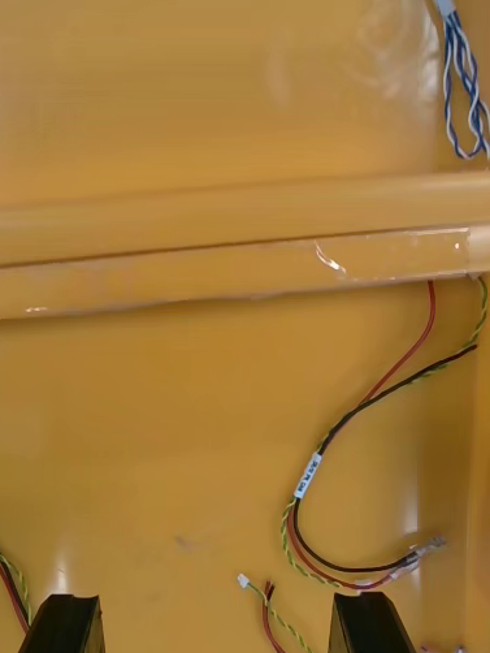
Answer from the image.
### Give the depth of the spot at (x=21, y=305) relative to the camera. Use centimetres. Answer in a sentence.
Relative to the camera, the spot at (x=21, y=305) sits at a depth of 15.5 centimetres.

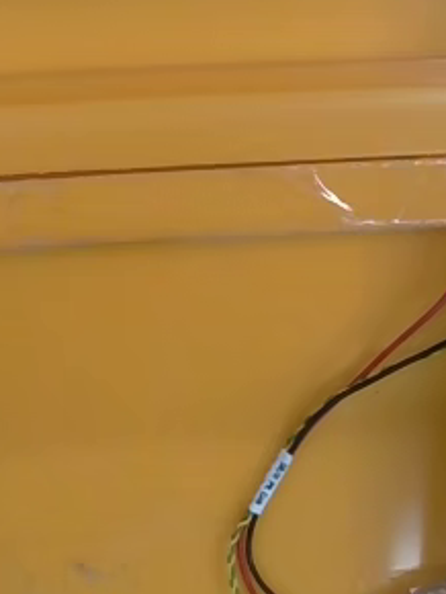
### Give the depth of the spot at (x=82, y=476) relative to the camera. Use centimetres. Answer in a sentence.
Relative to the camera, the spot at (x=82, y=476) sits at a depth of 26.5 centimetres.

